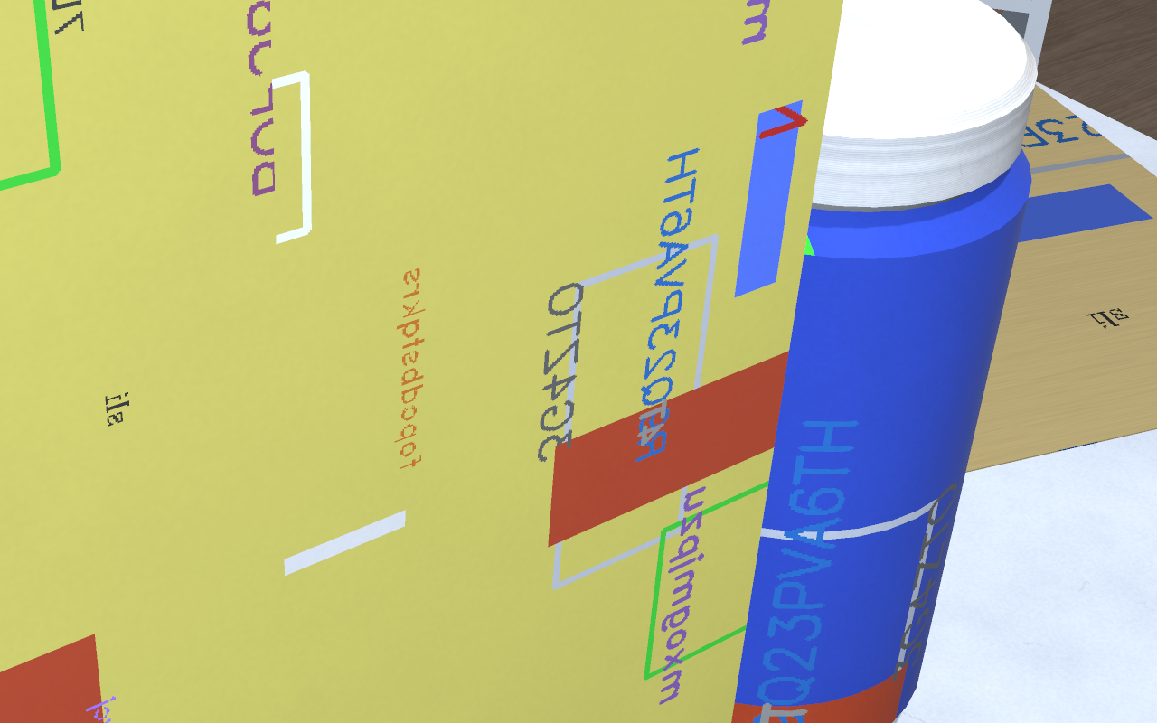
1. Check: the surface at (16, 370) nearer than 400 mm to camera?
yes
2. Is the surface at (1008, 302) at less than 1000 mm from the camera?
yes
3. Could you estimate how far the surface at (1044, 140) is from the camera?
around 552 mm
4. I want to know how far the surface at (493, 615) is from the camera.
around 223 mm
5. What's the camera depth reading for the surface at (982, 355)?
around 305 mm
6. Which one is farther, camera-wise: the surface at (150, 484) or the surface at (864, 2)?
the surface at (864, 2)
7. What distance separates the surface at (1044, 140) from the surface at (1008, 302)?
around 93 mm
8. Measure how far the surface at (493, 615) and the surface at (982, 355) are from each other.
around 114 mm
